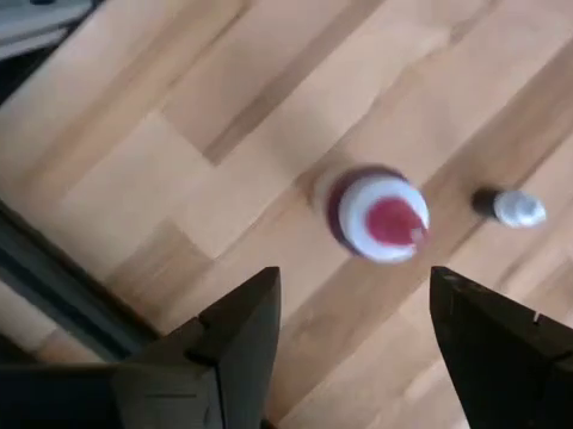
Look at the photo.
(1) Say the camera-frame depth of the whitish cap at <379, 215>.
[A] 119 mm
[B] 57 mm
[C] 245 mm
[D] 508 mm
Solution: A
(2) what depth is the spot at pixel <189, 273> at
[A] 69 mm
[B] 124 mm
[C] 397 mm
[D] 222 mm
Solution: D
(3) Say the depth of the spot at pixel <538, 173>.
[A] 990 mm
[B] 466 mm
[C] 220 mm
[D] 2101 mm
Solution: C
